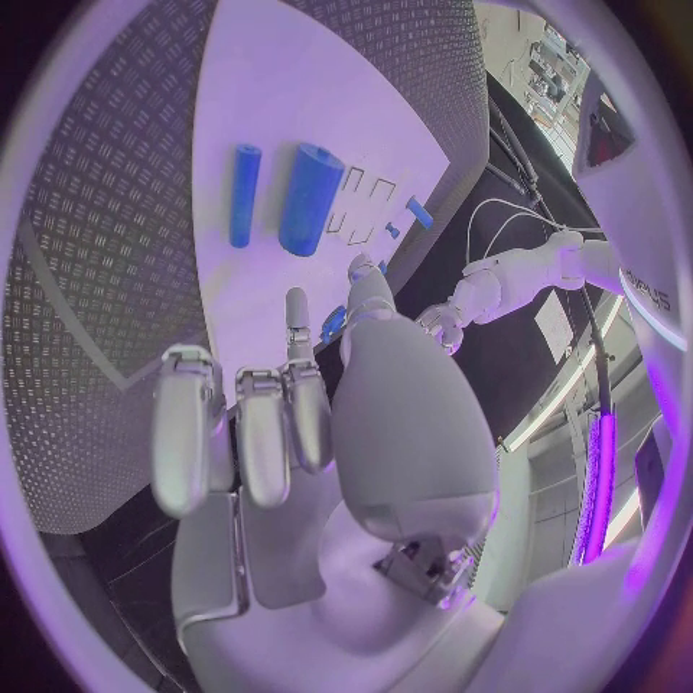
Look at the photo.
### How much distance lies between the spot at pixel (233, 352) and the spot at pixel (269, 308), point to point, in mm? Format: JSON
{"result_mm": 63}

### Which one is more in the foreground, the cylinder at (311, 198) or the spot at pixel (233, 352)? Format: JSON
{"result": "cylinder at (311, 198)"}

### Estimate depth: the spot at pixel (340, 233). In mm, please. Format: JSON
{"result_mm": 187}

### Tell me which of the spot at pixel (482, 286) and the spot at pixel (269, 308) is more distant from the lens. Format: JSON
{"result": "spot at pixel (482, 286)"}

